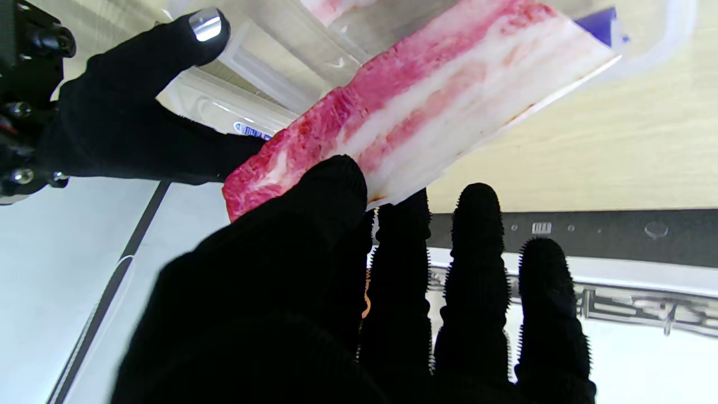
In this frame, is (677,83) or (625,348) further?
(625,348)

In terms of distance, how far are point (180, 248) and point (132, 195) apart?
23.7 cm

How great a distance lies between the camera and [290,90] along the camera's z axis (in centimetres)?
29.3

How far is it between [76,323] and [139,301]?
157 mm

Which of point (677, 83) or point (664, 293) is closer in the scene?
point (677, 83)

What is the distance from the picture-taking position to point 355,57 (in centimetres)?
23.8

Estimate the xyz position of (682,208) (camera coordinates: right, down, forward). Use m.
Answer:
(0.380, 0.007, 0.363)

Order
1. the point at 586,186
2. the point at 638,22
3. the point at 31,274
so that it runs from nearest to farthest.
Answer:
1. the point at 638,22
2. the point at 586,186
3. the point at 31,274

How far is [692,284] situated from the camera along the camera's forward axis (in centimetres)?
33.5

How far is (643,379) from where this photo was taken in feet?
1.104

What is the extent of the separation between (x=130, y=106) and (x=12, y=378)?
1124 millimetres

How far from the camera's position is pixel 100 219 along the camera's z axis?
0.933 m

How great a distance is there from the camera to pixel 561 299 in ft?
0.355

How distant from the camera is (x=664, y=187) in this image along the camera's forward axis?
0.328 metres

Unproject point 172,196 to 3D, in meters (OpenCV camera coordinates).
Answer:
(-0.696, -0.023, 1.087)

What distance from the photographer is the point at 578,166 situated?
333 millimetres

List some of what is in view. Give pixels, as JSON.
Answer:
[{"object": "bacon slice", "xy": [427, 106]}]

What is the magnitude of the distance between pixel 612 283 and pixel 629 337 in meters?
0.064
